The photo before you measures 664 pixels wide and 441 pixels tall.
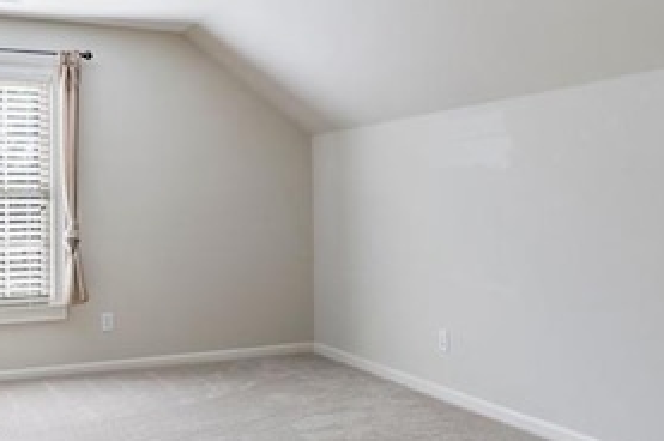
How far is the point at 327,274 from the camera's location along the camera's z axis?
20.6ft

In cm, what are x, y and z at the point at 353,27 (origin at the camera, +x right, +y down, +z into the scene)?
(11, -118, 454)

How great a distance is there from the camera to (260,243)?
6175 mm

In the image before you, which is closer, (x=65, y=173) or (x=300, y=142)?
(x=65, y=173)

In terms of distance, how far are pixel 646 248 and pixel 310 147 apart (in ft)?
10.7

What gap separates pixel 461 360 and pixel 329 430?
1.07m

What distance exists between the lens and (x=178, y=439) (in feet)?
13.3

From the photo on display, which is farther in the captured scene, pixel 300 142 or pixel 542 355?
pixel 300 142

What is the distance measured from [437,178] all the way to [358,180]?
3.00ft

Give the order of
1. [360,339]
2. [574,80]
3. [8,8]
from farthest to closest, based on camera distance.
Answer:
1. [360,339]
2. [8,8]
3. [574,80]

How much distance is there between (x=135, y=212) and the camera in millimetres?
5625

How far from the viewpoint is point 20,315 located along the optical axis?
5.20 meters

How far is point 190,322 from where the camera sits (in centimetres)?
588

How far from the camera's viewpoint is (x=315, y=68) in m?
5.25

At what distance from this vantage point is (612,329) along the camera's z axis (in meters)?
3.97

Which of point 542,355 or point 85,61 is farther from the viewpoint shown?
point 85,61

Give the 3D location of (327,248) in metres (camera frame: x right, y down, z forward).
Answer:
(-0.07, 0.23, 6.28)

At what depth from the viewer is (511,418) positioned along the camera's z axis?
4.53 m

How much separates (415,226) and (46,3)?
2.97 metres

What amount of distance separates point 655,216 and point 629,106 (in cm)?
55

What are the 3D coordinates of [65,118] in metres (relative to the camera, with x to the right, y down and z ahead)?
(-1.97, -0.75, 5.25)

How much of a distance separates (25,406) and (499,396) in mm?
2955

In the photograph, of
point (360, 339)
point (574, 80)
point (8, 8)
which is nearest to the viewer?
point (574, 80)
